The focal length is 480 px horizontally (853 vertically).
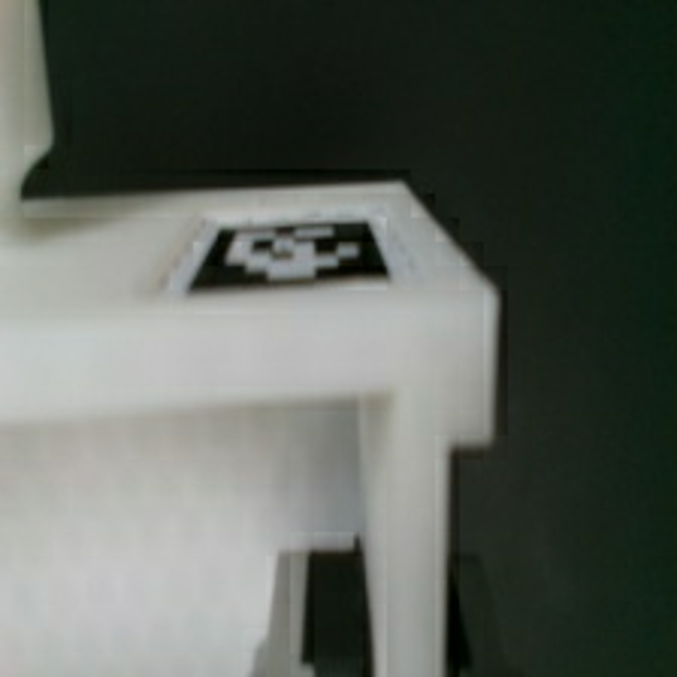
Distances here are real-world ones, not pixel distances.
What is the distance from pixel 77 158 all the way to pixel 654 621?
0.628 ft

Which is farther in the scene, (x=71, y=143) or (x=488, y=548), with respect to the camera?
(x=488, y=548)

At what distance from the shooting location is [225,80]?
4.58 inches

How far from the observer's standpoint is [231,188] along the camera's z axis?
0.400 ft

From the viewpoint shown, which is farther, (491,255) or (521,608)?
(521,608)

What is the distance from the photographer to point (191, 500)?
123 mm

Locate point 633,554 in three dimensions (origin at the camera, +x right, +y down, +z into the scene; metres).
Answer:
(0.093, 0.040, 0.153)

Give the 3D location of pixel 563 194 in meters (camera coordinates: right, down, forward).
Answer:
(0.058, -0.020, 0.126)

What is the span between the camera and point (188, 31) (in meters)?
0.11

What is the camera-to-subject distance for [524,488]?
14.6 centimetres

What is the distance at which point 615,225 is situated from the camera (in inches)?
5.07

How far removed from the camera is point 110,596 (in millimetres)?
127

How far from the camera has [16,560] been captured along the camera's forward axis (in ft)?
0.41

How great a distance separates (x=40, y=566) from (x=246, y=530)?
0.05 metres

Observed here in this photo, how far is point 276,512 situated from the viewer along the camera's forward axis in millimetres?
125

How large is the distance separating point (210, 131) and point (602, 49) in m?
0.10

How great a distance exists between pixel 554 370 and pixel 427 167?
0.05 meters

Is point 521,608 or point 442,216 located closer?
point 442,216

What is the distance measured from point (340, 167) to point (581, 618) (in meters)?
0.12

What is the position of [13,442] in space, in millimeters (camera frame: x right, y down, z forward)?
(-82, 15, 120)

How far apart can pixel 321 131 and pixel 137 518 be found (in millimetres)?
73
